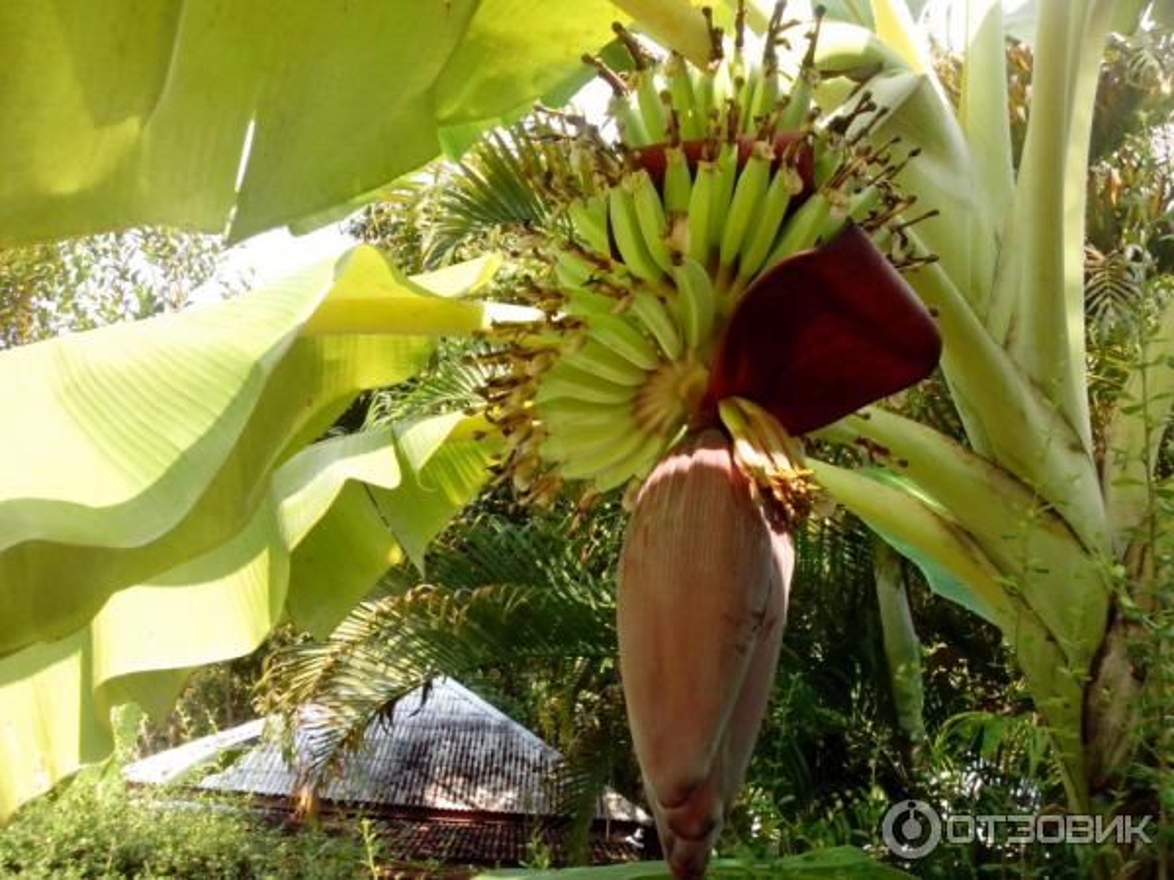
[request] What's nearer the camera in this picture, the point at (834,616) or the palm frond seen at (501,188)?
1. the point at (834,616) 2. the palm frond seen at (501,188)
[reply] 1
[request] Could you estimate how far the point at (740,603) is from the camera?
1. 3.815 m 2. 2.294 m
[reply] 2
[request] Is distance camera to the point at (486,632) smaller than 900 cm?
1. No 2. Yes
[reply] 2
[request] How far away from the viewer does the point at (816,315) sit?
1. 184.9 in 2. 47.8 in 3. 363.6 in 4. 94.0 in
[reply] 4
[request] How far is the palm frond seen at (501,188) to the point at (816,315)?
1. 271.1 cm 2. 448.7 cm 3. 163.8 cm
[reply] 1
